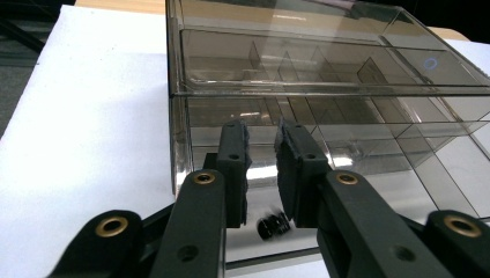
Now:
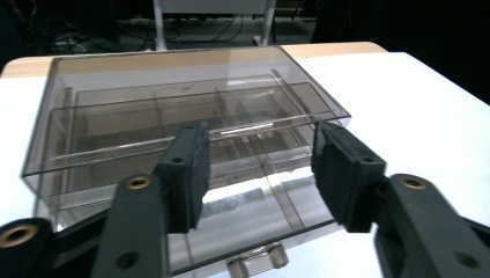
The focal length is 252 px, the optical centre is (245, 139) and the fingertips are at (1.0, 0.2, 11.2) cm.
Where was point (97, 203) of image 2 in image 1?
[212, 147]
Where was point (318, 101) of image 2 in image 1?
[457, 72]
